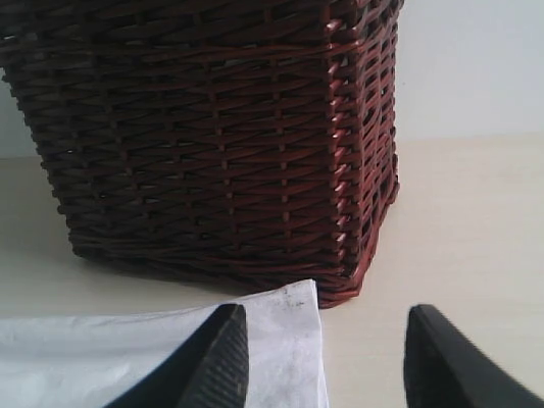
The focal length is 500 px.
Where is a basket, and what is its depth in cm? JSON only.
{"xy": [209, 113], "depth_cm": 35.2}
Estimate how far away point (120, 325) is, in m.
0.385
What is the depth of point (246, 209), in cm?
38.9
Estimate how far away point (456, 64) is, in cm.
64.0
